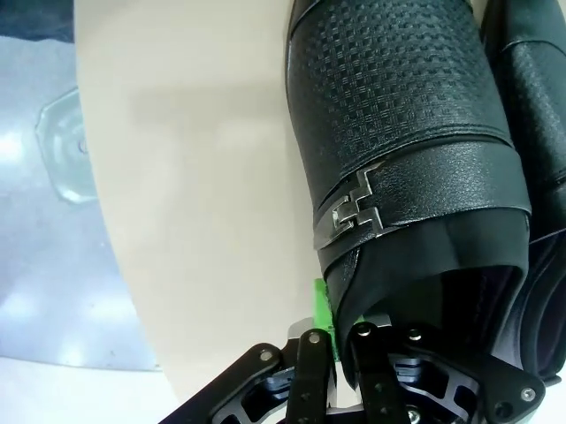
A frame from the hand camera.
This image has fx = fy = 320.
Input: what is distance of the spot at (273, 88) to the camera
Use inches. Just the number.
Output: 6.2
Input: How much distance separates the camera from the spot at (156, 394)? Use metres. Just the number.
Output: 1.463
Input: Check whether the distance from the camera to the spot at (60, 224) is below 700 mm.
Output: no
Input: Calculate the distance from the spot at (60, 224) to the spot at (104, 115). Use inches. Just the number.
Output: 48.2
